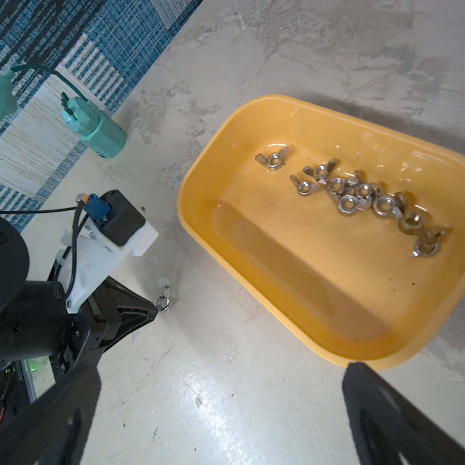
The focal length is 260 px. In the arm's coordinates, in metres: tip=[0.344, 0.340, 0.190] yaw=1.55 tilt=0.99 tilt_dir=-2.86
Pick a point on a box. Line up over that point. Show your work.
Box: at (276, 262)
Going straight down, the gripper lands at: (301, 374)
Offset right in the image ≈ -0.012 m
Offset up in the image ≈ 0.101 m
Image right, in the arm's axes = (cos(yaw), sin(yaw)) = (cos(1.55), sin(1.55)) = (0.021, 1.000)
Image up, in the arm's axes = (-sin(yaw), cos(yaw)) = (-1.000, 0.021)
Move = offset right * image right + offset up * image up = -0.012 * (0.021, 1.000) + 0.101 * (-1.000, 0.021) = (-0.101, -0.010) m
Target = tip + move = (0.344, 0.340) + (-0.101, -0.010) = (0.243, 0.330) m
Distance to move = sqrt((-0.101)^2 + (-0.010)^2) = 0.101 m
Already lined up (within 0.02 m)? 0.101 >= 0.02, so no
